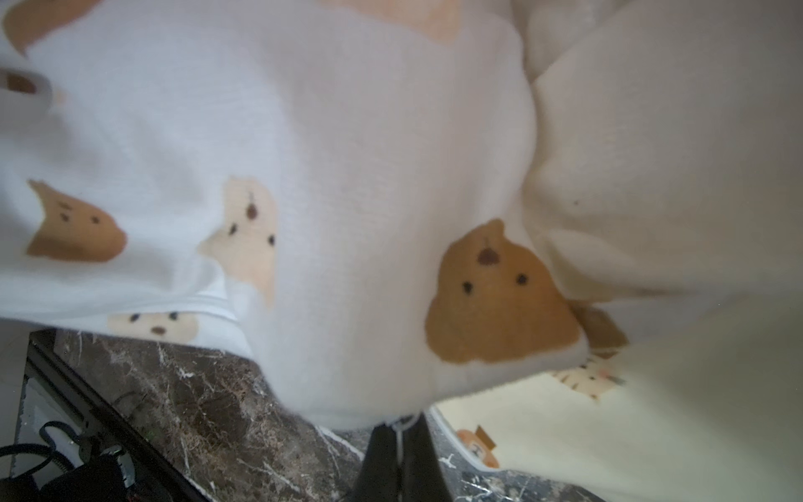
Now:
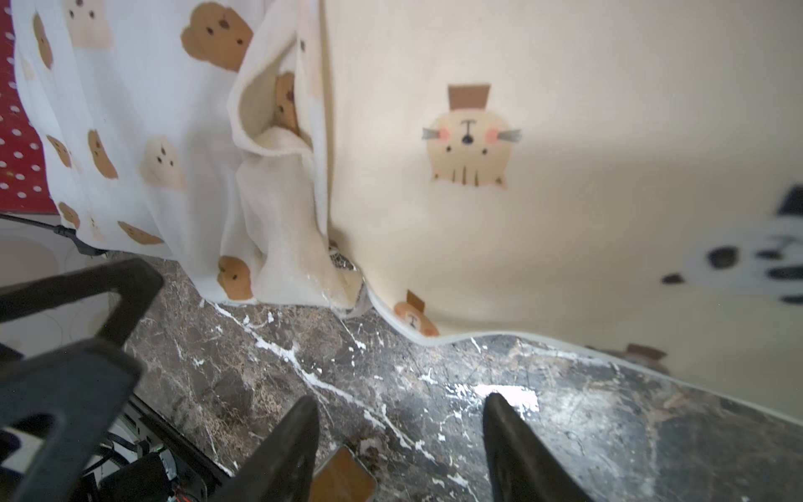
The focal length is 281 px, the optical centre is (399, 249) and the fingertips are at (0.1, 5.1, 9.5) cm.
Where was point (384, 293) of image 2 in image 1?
[452, 417]
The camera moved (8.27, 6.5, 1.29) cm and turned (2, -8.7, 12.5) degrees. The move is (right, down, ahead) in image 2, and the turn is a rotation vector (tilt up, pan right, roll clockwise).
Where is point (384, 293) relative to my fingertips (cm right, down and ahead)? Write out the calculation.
Match in image 1: (452, 417)
Lens distortion: small
Corrected for the turn = (452, 417) rotated by (-2, 8.7, -12.5) degrees = (539, 418)
Parallax in x = 539 - 384 = 155 px
Pixels from centre = 539 - 399 = 140 px
Depth = (focal length * move right - pixels from centre * move ahead) / parallax = (281 * 8.27 - 140 * 1.29) / 155 = (2323.87 - 180.6) / 155 = 2143.27 / 155 = 13.8 cm
Right of the camera ~ -0.7 cm
Down from the camera ~ 2.0 cm
From the fingertips = (right, down, depth) - fingertips = (-0.7, 2.0, 13.8) - (0.1, 5.1, 9.5) = (-0.8, -3.1, 4.3) cm
Would closing now pinch that exact spot? no
